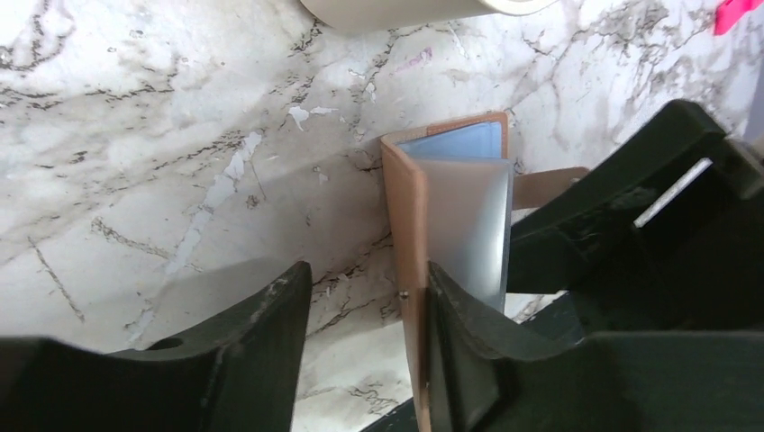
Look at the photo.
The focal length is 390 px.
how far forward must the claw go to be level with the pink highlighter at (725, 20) approximately 29.7 centimetres
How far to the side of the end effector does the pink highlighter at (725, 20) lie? right: 33.2 centimetres
